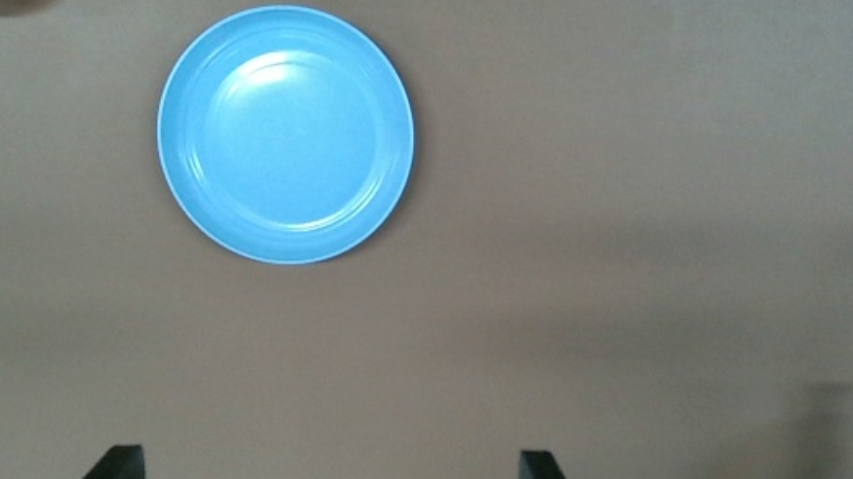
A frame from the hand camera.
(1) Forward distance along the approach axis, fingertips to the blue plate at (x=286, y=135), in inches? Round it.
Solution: 14 inches
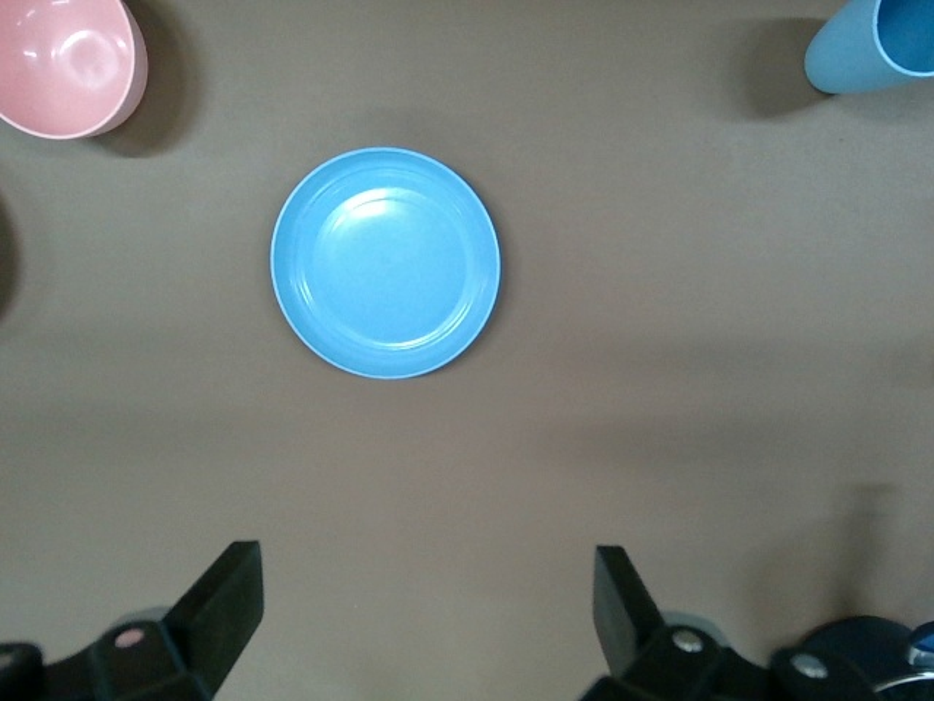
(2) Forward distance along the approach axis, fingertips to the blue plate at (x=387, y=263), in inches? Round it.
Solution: 14 inches
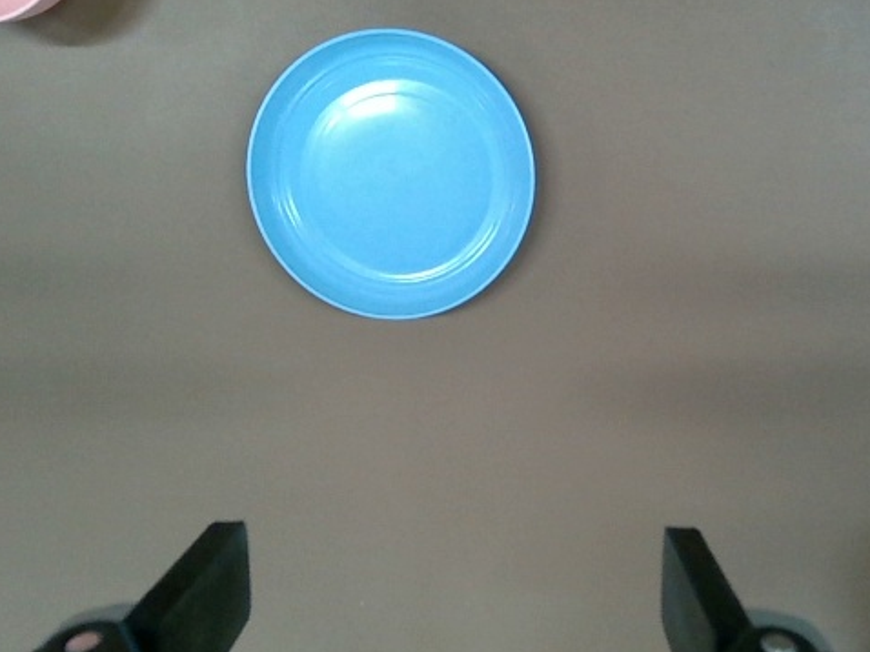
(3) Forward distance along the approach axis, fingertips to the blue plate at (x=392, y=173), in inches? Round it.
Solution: 14 inches
